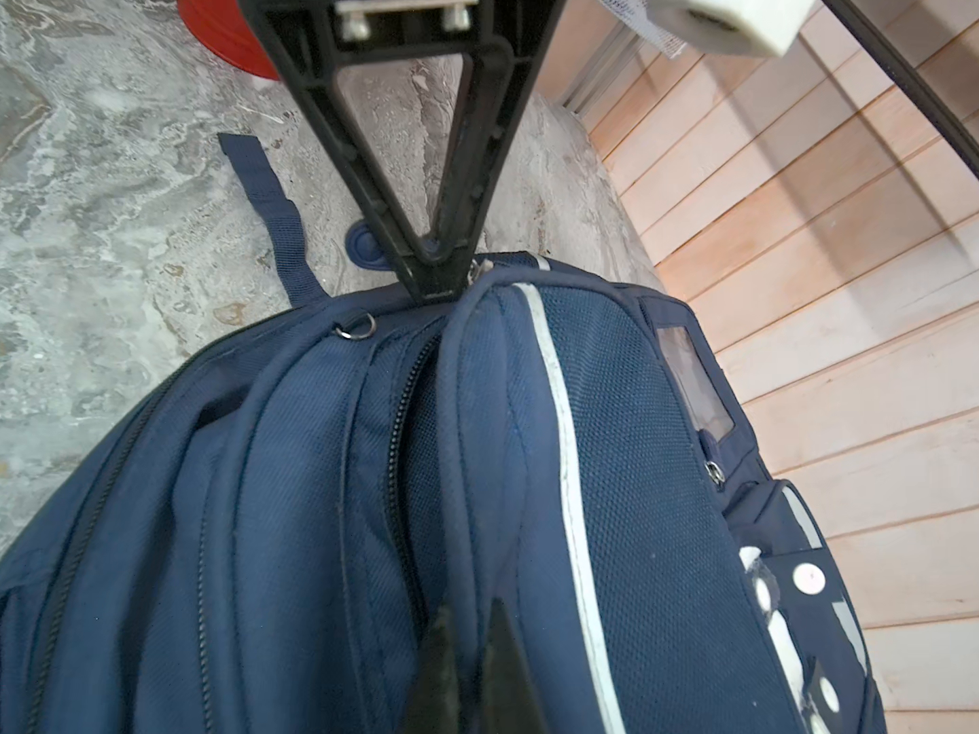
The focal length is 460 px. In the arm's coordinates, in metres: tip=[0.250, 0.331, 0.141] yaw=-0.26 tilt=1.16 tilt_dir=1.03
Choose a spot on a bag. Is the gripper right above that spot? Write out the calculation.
Bag: at (261, 621)
Where the gripper would land: (410, 636)
Error right in the picture: about -0.033 m
Error up in the picture: about 0.003 m
Picture right, in the arm's axes = (cos(yaw), sin(yaw)) = (cos(-0.26), sin(-0.26)) = (0.966, -0.257)
Picture up, in the arm's axes = (-sin(yaw), cos(yaw)) = (0.257, 0.966)
Move = error right * picture right + error up * picture up = -0.033 * (0.966, -0.257) + 0.003 * (0.257, 0.966) = (-0.031, 0.011) m
Goal = tip + move = (0.250, 0.331) + (-0.031, 0.011) = (0.219, 0.342) m
Distance to move = sqrt((-0.031)^2 + 0.011^2) = 0.033 m
Lined up (within 0.02 m)? 0.033 >= 0.02, so no
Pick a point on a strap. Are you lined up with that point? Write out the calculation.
Strap: at (243, 149)
Where the gripper would land: (410, 636)
Error right in the picture: about -0.084 m
Error up in the picture: about 0.265 m
Picture right, in the arm's axes = (cos(yaw), sin(yaw)) = (cos(-0.26), sin(-0.26)) = (0.966, -0.257)
Picture up, in the arm's axes = (-sin(yaw), cos(yaw)) = (0.257, 0.966)
Move = error right * picture right + error up * picture up = -0.084 * (0.966, -0.257) + 0.265 * (0.257, 0.966) = (-0.013, 0.278) m
Goal = tip + move = (0.250, 0.331) + (-0.013, 0.278) = (0.237, 0.609) m
Distance to move = sqrt((-0.013)^2 + 0.278^2) = 0.278 m
Lined up (within 0.02 m)? 0.278 >= 0.02, so no
